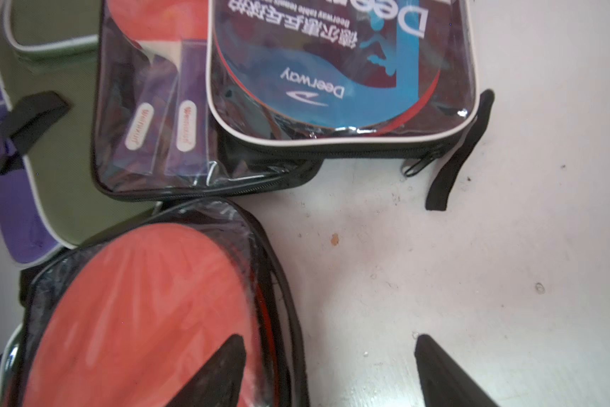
How far does the TCP still need to travel forward to reach the level of the bag at (x=157, y=321)? Tell me briefly.

Something like 3.1cm.

How should I move, left or right, to get my gripper in line with the bag at (x=157, y=321)? Tell me briefly.

Should be left.

